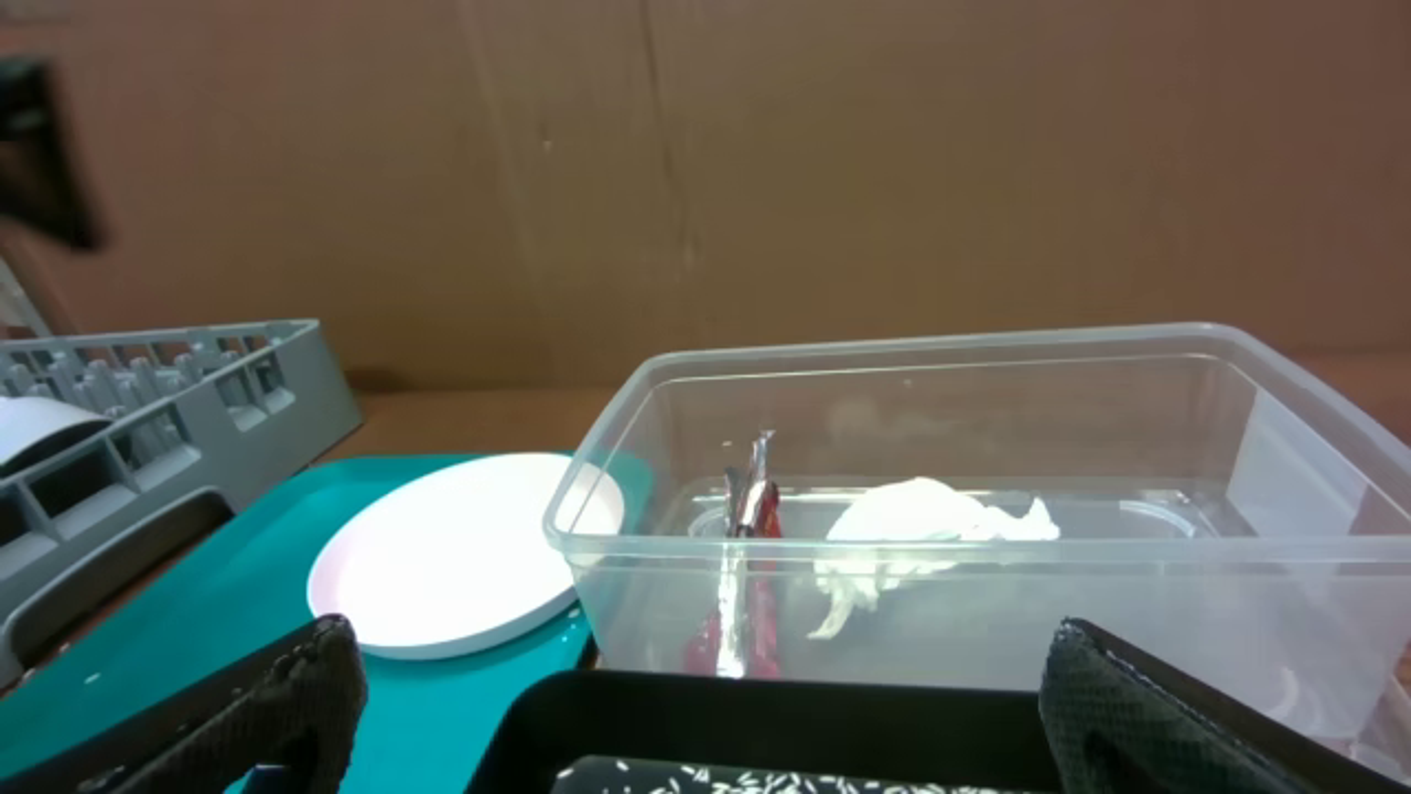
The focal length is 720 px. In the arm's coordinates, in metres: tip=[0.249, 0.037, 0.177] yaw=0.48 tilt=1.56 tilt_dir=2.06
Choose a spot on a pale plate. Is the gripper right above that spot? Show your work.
Pale plate: pixel (444, 574)
Spot straight below the gripper: below the picture
Gap right in the picture ≈ -0.179 m
Gap up in the picture ≈ 0.261 m
Picture right, in the arm's axes = (cos(yaw), sin(yaw)) = (cos(0.48), sin(0.48)) = (0.887, 0.462)
Picture up, in the arm's axes = (-sin(yaw), cos(yaw)) = (-0.462, 0.887)
Move = gap right × picture right + gap up × picture up = -0.179 × (0.887, 0.462) + 0.261 × (-0.462, 0.887) = (-0.279, 0.149) m
Target = tip + move = (0.249, 0.037) + (-0.279, 0.149) = (-0.030, 0.186) m
Distance to move = √((-0.279)² + 0.149²) = 0.316 m
Lined up (within 0.02 m)? 0.316 ≥ 0.02, so no
